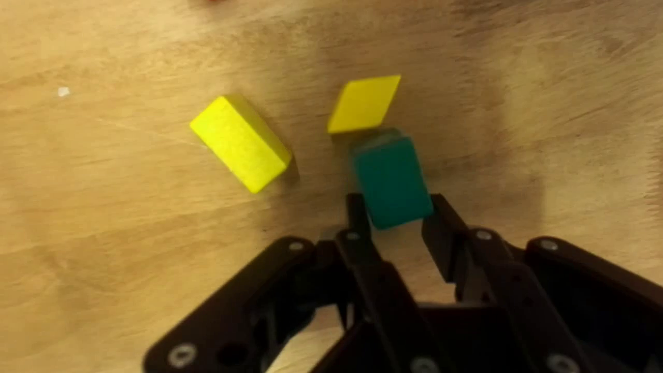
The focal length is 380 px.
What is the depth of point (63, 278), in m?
0.193
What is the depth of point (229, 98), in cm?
14.5
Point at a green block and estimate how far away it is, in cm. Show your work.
Location: (387, 169)
Edges: (377, 136), (404, 222)
Size in the image = √((404 - 377)² + (222 - 136)²) = 90 px
Actual size ≈ 3.6 cm
Distance from the camera = focal length × actual size / size in the image = 380 × 3.6 / 90 = 15.2 cm
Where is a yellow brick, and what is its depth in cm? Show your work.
Location: (229, 126)
Edges: (209, 105), (276, 177)
Size in the image = √((276 - 209)² + (177 - 105)²) = 98 px
Actual size ≈ 3.6 cm
Distance from the camera = focal length × actual size / size in the image = 380 × 3.6 / 98 = 14.0 cm
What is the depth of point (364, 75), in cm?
16.6
